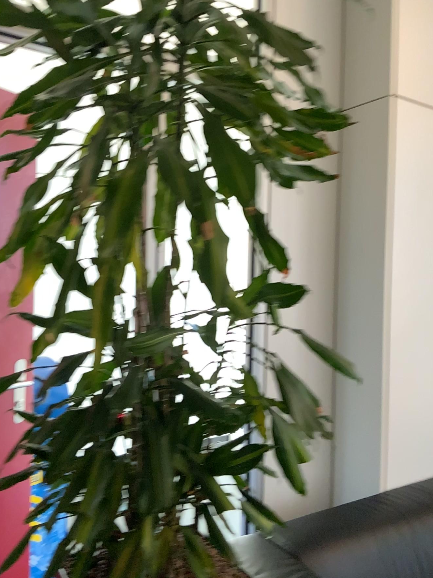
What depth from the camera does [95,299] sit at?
0.90 meters

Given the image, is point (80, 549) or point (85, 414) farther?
point (80, 549)

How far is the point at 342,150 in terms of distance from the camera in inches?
84.1

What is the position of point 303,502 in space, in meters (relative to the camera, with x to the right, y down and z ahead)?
(0.34, 0.85, 2.07)

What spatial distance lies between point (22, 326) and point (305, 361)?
3.70 ft

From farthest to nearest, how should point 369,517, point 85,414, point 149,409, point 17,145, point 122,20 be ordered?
point 17,145, point 369,517, point 149,409, point 122,20, point 85,414

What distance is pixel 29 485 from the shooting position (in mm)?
1936

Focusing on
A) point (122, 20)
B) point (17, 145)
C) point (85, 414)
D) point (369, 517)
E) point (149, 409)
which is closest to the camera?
point (85, 414)

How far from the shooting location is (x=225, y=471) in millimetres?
1067

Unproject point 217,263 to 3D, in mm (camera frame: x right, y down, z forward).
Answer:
(2, -40, 790)

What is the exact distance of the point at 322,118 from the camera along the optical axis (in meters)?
1.09

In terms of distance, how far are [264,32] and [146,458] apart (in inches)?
32.6

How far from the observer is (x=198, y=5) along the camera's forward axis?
104cm

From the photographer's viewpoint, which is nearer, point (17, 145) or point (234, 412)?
point (234, 412)

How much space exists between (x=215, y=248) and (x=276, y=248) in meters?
0.54

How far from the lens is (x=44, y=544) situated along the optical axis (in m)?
2.07

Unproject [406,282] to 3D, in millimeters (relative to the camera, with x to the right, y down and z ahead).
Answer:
(748, -26, 2048)

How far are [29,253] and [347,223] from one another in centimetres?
136

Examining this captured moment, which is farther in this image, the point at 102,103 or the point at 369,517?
the point at 369,517

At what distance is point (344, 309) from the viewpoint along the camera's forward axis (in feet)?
7.00

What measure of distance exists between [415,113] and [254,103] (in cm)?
132

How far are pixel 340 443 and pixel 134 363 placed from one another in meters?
1.26

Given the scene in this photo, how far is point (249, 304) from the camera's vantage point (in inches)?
39.5
